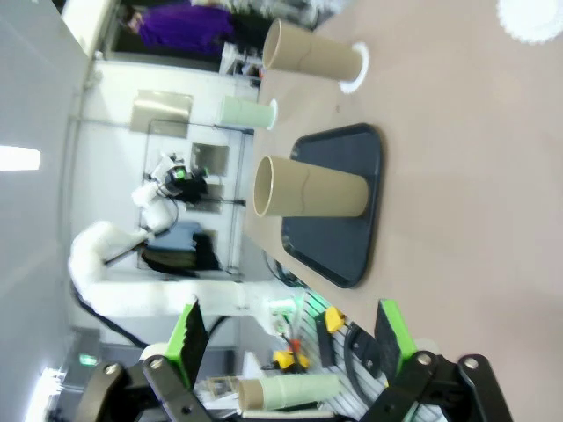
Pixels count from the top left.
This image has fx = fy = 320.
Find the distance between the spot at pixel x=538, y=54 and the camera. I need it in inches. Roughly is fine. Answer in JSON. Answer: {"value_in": 8}
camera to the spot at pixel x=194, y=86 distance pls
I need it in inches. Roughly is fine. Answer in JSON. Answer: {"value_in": 154}
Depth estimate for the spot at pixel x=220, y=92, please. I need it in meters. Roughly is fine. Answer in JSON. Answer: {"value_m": 4.02}
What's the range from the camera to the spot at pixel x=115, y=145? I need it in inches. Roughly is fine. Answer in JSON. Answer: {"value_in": 145}
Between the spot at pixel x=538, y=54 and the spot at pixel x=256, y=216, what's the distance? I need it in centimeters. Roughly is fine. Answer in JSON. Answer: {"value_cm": 88}
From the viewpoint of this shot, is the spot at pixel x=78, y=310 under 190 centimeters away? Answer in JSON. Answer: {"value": false}
